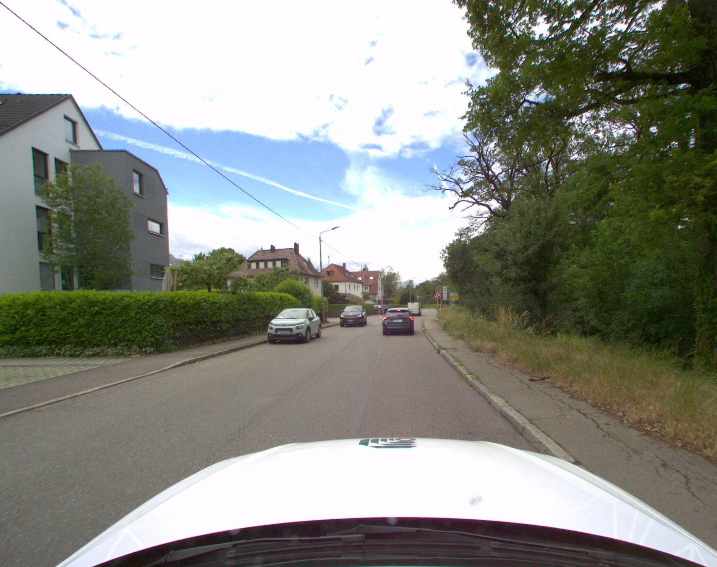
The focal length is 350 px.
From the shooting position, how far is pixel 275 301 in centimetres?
2076

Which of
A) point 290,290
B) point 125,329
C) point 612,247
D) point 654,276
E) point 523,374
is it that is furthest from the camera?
point 290,290

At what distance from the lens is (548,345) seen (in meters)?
7.25

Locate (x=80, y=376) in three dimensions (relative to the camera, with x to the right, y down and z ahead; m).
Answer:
(-6.00, 2.00, 7.89)

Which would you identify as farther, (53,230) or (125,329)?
(53,230)

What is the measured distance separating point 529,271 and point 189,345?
13714 millimetres

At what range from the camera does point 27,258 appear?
729 inches

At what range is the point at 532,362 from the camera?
7169mm

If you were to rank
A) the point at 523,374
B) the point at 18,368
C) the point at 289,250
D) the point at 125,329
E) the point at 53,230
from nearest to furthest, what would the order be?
the point at 523,374
the point at 18,368
the point at 125,329
the point at 53,230
the point at 289,250

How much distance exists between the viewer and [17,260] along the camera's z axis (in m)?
18.0

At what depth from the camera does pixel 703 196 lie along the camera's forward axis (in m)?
5.62

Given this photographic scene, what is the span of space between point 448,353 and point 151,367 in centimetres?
797

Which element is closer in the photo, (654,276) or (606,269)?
(654,276)

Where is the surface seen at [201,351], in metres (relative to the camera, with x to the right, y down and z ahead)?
(-5.08, 2.21, 11.64)

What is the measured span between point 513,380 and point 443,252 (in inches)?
1331

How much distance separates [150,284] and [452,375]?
21.8 metres

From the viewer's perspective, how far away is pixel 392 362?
31.2 ft

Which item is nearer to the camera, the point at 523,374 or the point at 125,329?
the point at 523,374

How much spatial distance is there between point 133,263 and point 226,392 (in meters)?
18.9

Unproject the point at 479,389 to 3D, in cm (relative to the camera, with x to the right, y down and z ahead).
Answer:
(222, 189, 606)

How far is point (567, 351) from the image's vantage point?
6891 millimetres

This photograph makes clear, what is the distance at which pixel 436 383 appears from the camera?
684 centimetres

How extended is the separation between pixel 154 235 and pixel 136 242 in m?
2.07
